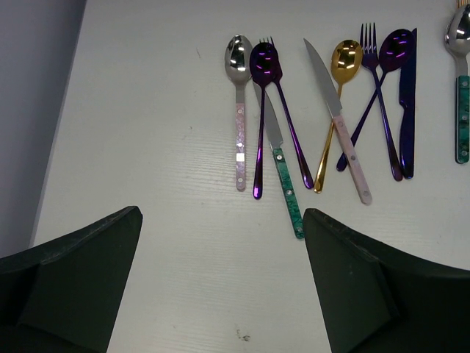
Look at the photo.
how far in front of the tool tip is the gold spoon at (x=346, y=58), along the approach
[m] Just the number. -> 0.272
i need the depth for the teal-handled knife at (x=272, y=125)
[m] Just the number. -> 0.377
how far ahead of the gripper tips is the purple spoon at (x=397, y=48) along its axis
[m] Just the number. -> 0.284
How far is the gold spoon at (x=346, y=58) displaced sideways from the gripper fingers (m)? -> 0.151 to the right
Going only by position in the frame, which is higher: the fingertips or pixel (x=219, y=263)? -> the fingertips
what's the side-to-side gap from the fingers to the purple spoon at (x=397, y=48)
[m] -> 0.217 to the right
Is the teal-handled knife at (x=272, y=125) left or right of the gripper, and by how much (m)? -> 0.057 to the right
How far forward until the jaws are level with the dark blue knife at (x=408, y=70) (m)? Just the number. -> 0.271
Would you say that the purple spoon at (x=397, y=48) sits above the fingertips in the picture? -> yes
